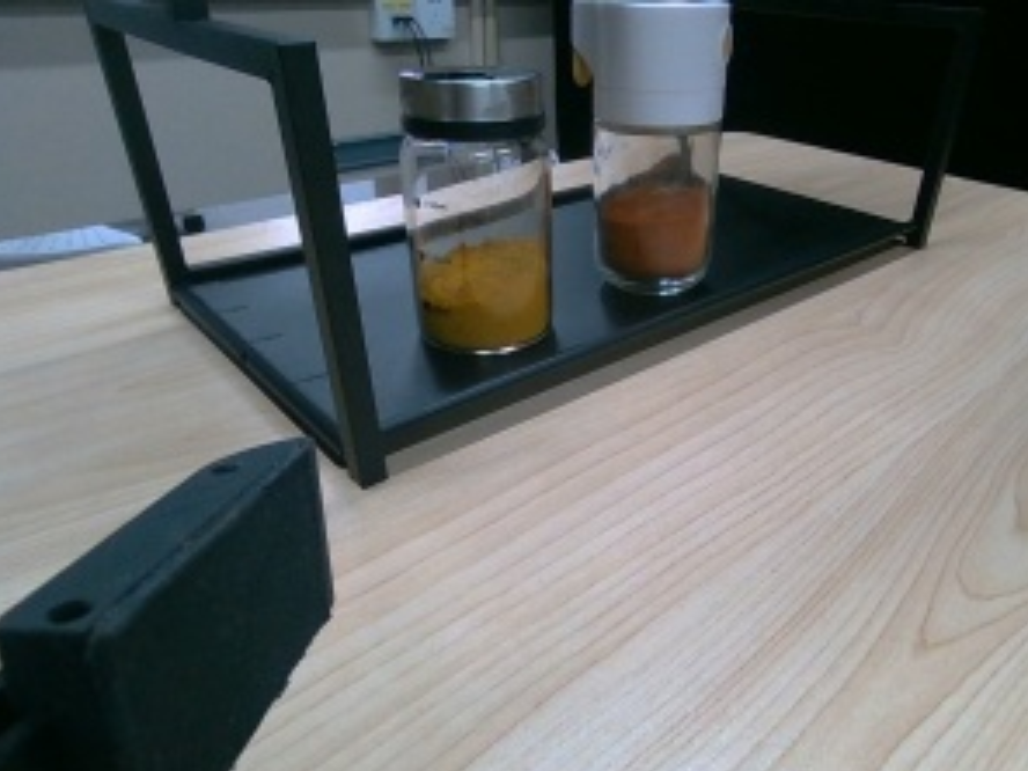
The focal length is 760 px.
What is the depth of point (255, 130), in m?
1.46
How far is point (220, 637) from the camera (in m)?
0.07
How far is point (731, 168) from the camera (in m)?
0.71
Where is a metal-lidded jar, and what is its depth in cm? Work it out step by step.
Position in the image: (474, 154)
Edge pixels: (475, 71), (475, 352)
Apparent span = 352 − 71 = 281 px
Real span ≈ 11.6 cm
Depth = focal length × real span ÷ apparent span = 760 × 11.6 ÷ 281 = 31.4 cm
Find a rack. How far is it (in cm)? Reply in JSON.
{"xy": [258, 321], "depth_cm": 36.2}
